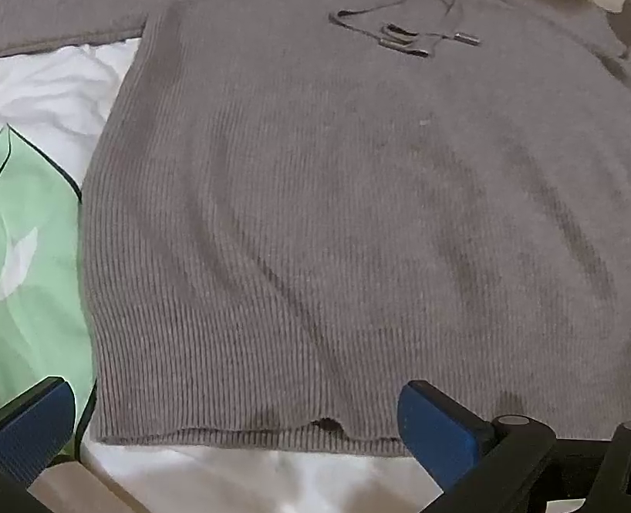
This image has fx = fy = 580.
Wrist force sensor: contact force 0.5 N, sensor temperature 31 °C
Can you tell how far the grey hoodie seen at 397,204 is from the camera in inches? Digits only. 11.9
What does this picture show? A grey-brown ribbed knit garment with a drawstring lies spread out on white and green fabric, with the gripper's blue-padded fingers at the bottom of the view.
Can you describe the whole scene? A ribbed grey-brown knit top is laid out over white fabric, with a green patterned area showing at the left. A drawstring is visible near the top, and the hem is slightly rumpled. Two dark gripper fingers with blue pads reach in from the bottom.
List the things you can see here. Knit garment with drawstring, white and green fabric, gripper fingers
Between point 93,142 and the grey hoodie seen at 397,204, how far is it in inches? Digits only. 7.5
Does point 224,214 appear closer to the camera than point 424,60 in this picture? Yes.
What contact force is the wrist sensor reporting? 0.5 N
